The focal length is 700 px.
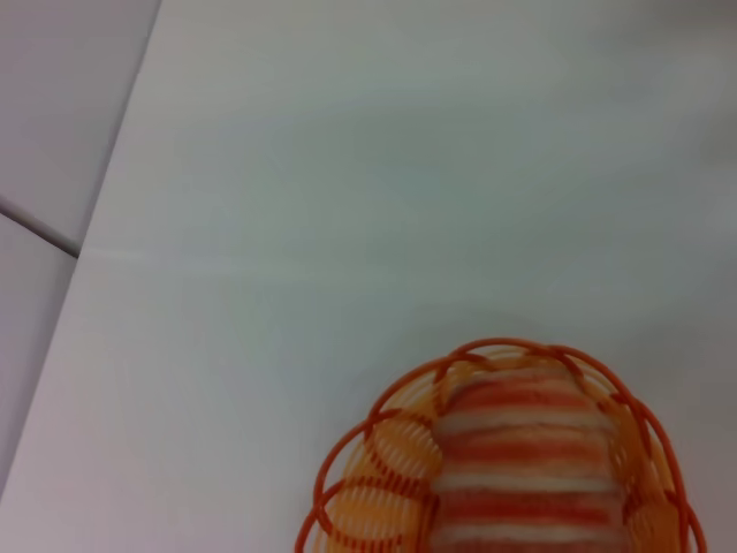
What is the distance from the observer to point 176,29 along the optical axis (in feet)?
1.489

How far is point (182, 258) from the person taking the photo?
0.378 metres

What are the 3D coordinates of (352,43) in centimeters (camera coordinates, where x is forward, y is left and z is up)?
(39.7, 0.5, 13.4)

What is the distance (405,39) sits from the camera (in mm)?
385

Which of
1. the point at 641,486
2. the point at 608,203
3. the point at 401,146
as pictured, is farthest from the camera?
the point at 401,146

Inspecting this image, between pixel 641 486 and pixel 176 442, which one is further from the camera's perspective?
pixel 176 442

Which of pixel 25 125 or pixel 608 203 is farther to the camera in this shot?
pixel 25 125

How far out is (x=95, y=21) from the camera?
0.413m

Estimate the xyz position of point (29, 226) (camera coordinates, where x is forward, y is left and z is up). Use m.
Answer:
(0.375, 0.175, 0.028)

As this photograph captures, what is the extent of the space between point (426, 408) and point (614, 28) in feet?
0.693

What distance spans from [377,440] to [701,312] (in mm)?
137

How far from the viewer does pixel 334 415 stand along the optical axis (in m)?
0.313

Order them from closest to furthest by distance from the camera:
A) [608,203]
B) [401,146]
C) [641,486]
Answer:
[641,486], [608,203], [401,146]

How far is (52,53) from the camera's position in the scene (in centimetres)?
38.4

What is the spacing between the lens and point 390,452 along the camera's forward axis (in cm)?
26.2

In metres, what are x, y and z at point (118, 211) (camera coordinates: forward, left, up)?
(0.407, 0.140, 0.040)

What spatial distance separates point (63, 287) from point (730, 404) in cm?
33.6

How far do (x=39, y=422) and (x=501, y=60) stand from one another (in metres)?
0.301

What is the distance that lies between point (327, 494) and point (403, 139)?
6.99 inches

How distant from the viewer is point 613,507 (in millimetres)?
216

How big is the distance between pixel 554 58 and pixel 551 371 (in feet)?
0.585

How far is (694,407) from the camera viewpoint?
0.266 meters
